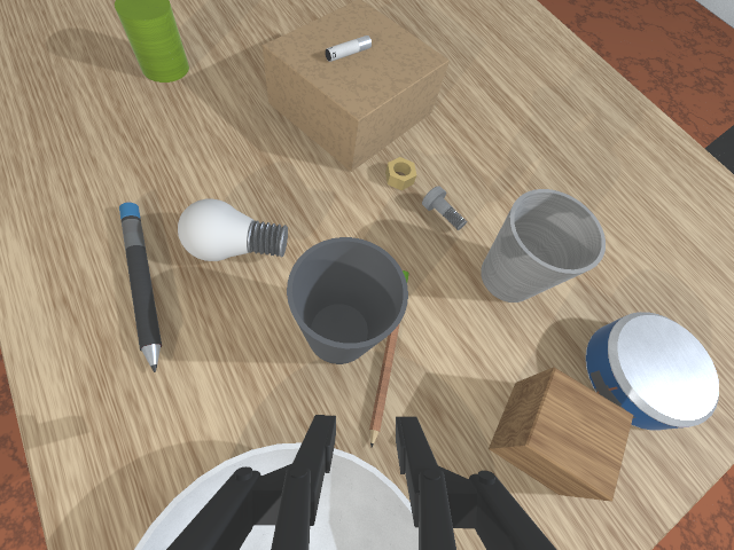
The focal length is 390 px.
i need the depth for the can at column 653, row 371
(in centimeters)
That's 27.8 centimeters.

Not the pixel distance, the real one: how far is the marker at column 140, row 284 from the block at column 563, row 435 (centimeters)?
It's about 29.9 centimeters.

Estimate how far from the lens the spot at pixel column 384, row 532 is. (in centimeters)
Estimated at 22.9 centimeters.

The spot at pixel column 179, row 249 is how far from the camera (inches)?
The camera is 12.2 inches from the spot at pixel column 179, row 249.

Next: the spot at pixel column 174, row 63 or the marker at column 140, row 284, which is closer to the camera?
The marker at column 140, row 284 sits closer.

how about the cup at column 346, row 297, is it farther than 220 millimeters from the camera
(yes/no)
yes

